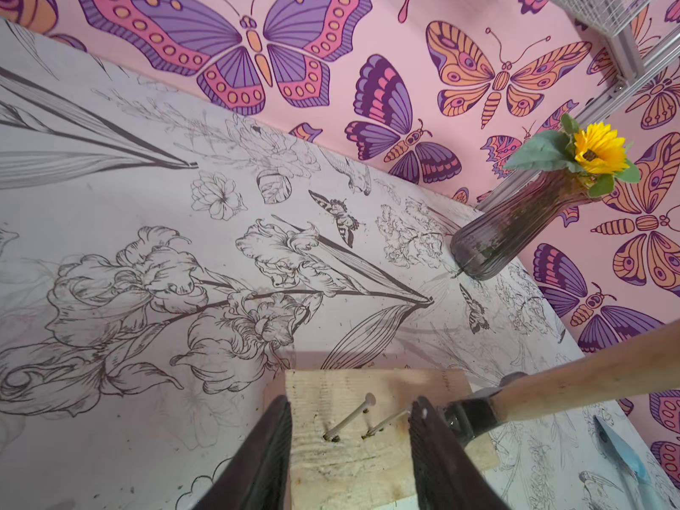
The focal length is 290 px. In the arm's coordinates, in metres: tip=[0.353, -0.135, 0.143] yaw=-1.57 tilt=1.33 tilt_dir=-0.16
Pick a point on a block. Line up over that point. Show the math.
Block: pixel (378, 379)
Going straight down, the gripper lands at: (229, 487)
Error right in the picture ~ 0.089 m
Error up in the picture ~ 0.068 m
Picture right, in the arm's axes = (cos(yaw), sin(yaw)) = (cos(-1.57), sin(-1.57)) = (0.001, -1.000)
Picture up, in the arm's axes = (-sin(yaw), cos(yaw)) = (1.000, 0.001)
Move = error right * picture right + error up * picture up = 0.089 * (0.001, -1.000) + 0.068 * (1.000, 0.001) = (0.068, -0.089) m
Goal = tip + move = (0.353, -0.135) + (0.068, -0.089) = (0.421, -0.224) m
Distance to move = sqrt(0.068**2 + (-0.089)**2) = 0.112 m
Lined up to begin with (within 0.02 m)? 0.112 >= 0.02, so no
